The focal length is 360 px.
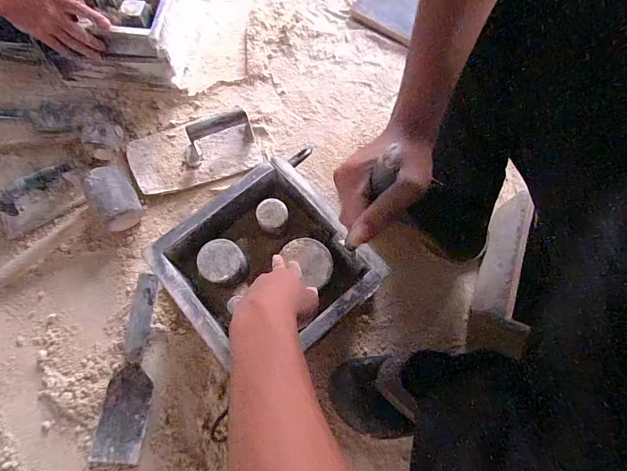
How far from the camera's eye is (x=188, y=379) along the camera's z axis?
544 millimetres

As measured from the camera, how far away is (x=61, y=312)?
1.890 feet

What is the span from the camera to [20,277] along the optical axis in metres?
0.592

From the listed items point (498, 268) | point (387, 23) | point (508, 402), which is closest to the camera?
point (508, 402)

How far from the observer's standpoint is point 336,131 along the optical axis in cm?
68.4

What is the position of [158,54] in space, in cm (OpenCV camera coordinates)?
(-26.7, -31.0, 61.0)

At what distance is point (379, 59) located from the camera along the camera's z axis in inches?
29.28

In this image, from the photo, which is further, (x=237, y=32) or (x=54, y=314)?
(x=237, y=32)

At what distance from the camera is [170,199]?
62.7 centimetres

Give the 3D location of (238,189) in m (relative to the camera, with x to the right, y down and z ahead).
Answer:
(-0.107, -0.066, 0.508)

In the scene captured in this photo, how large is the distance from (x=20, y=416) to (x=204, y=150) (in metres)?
0.501

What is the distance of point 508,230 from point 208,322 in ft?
1.507

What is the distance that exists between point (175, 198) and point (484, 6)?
523 millimetres

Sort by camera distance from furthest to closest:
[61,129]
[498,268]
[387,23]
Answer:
[387,23], [61,129], [498,268]

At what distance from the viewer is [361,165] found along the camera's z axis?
297mm

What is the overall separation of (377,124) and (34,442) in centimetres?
75.8

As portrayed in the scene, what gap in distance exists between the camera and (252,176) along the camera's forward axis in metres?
0.511

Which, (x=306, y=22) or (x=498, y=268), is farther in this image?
(x=306, y=22)

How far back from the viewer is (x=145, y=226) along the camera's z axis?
0.614 metres

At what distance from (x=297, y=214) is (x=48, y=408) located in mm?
469

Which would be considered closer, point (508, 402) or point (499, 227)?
point (508, 402)

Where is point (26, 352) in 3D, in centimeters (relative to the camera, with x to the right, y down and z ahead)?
(-44.8, 18.3, 55.6)

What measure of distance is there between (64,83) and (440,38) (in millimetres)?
704
